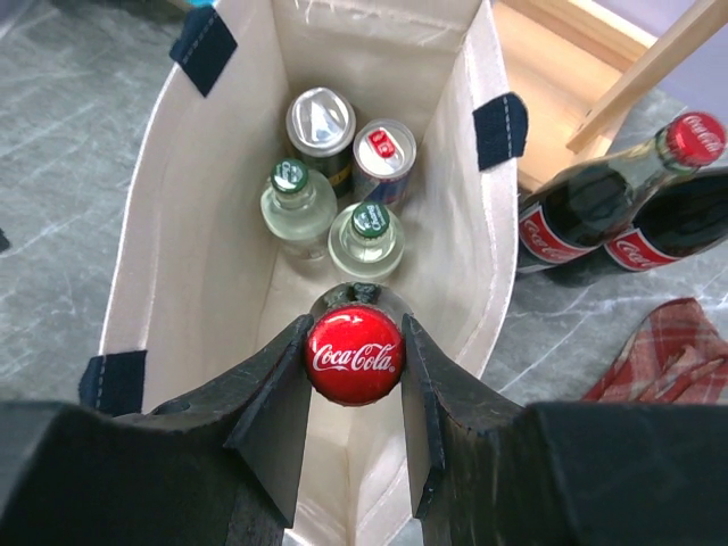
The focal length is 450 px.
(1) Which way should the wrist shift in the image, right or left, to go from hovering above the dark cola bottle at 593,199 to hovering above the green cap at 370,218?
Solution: left
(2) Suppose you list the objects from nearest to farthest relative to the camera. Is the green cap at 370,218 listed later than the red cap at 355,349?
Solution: yes
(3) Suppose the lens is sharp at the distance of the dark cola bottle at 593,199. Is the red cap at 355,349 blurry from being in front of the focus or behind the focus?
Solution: in front of the focus
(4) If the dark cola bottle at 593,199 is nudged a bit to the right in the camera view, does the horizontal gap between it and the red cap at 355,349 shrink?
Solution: no
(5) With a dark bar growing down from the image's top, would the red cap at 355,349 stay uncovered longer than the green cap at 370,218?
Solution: yes
